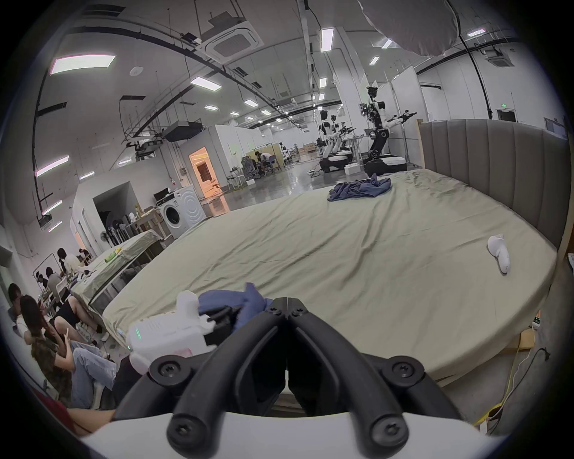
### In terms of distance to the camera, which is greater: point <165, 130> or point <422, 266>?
point <165, 130>

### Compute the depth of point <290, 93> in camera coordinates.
6.23 m

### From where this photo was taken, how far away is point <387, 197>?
0.70 m

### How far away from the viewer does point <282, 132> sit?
6.86 m

